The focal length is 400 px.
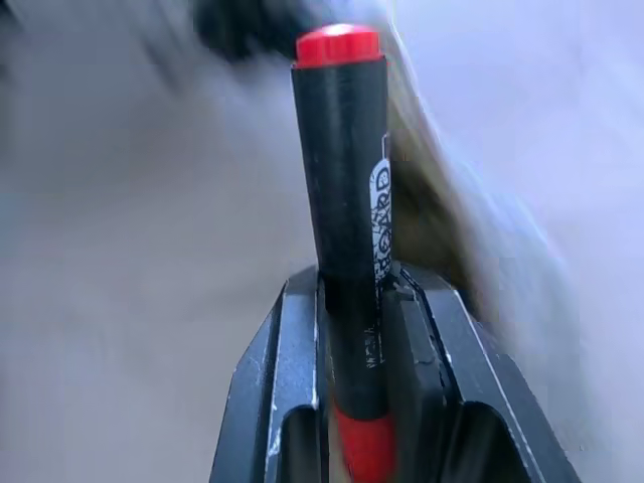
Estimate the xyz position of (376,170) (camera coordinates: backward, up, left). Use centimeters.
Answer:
(-8.0, 1.4, -1.2)

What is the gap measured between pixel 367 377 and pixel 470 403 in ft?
0.140

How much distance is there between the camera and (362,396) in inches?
3.97

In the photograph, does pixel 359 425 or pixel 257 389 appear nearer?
pixel 257 389

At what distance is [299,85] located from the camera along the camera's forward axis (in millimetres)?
76

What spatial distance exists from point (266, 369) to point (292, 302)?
0.016 meters

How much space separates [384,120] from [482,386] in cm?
5.1

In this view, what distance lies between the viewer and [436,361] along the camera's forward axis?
0.063 m

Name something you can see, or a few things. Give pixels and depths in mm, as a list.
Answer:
- black marker (348, 182): 78 mm

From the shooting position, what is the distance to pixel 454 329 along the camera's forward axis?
0.067 metres

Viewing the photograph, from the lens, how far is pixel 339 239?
0.083m

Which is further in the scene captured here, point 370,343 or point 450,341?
point 370,343

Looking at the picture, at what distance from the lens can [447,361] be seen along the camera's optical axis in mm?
62

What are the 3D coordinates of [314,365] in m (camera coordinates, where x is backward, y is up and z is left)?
(-0.063, -0.020, 0.000)

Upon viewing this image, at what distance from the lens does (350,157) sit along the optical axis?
0.250 feet

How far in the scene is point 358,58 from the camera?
0.071 metres
